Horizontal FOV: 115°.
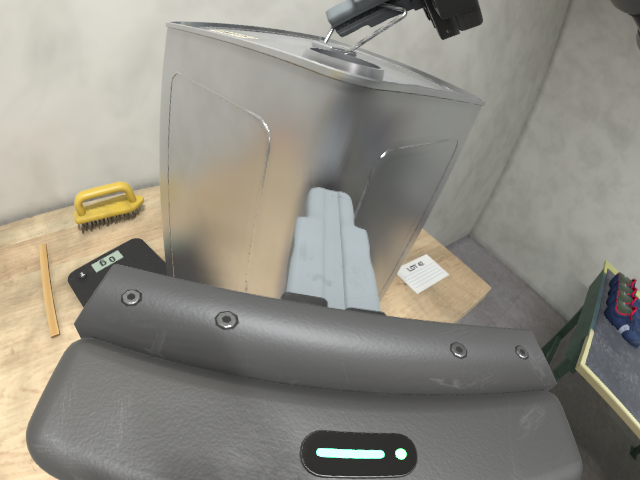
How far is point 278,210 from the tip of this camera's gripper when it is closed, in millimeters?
36

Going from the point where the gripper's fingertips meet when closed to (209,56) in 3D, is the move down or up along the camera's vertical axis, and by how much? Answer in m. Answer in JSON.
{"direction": "up", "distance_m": 0.105}

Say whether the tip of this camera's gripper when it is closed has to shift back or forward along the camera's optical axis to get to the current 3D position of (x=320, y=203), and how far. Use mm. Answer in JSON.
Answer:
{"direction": "back", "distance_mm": 20}

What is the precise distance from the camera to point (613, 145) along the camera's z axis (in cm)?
148.5

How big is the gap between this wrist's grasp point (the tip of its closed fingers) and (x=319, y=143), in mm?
31

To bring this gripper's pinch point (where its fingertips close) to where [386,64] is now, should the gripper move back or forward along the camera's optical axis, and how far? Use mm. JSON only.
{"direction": "forward", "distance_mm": 124}

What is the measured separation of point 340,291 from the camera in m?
0.09

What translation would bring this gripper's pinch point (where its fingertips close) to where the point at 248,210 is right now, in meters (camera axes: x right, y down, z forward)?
(-0.048, -0.003, 0.046)

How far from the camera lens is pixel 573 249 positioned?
192.1 centimetres

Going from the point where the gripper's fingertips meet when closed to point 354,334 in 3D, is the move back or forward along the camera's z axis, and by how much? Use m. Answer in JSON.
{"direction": "back", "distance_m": 0.089}

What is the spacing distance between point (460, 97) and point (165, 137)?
0.25 m

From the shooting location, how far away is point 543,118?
1874 mm

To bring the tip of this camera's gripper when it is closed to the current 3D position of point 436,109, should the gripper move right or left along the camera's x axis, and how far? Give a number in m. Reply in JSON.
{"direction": "right", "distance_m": 0.073}

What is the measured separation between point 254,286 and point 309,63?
154 mm

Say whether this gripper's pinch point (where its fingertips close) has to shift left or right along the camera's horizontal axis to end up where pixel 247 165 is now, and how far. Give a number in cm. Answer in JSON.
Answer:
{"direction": "left", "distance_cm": 4.6}

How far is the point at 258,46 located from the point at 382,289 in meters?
0.31

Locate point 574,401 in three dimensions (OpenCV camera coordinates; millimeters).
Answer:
(1661, 1054, 1421)

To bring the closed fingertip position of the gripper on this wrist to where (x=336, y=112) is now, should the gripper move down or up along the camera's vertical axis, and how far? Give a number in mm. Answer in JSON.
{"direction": "up", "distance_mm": 41}

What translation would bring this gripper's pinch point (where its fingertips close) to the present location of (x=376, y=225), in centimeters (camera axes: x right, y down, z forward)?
(3.8, 0.5, 7.9)

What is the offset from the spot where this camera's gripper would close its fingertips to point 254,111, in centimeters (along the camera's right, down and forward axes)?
(-3.9, -5.5, 1.2)
